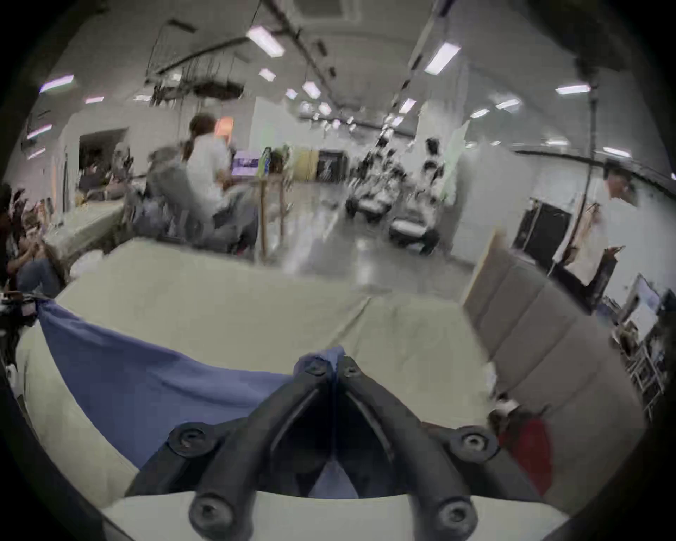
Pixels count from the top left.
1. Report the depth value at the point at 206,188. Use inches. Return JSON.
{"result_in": 41.0}
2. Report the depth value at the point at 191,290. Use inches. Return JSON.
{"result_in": 25.1}
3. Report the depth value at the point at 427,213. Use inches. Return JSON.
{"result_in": 98.7}
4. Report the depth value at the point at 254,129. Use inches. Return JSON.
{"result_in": 198.2}
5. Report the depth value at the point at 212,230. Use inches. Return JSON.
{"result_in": 44.9}
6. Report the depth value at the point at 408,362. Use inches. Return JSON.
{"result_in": 21.3}
